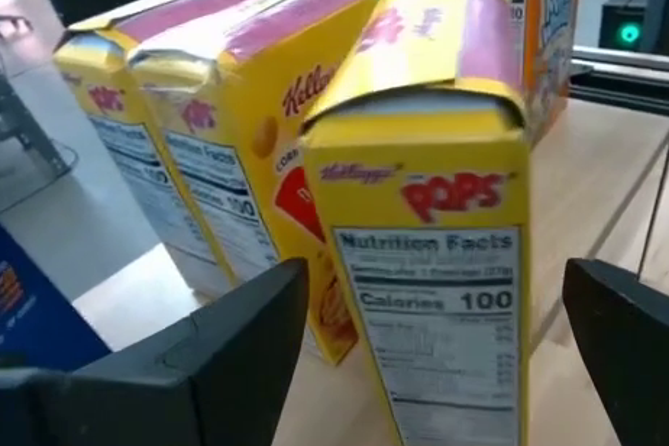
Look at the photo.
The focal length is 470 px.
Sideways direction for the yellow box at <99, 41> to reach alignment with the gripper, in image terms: right.
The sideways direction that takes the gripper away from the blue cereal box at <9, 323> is right.
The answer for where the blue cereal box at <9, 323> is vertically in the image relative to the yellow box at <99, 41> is down.
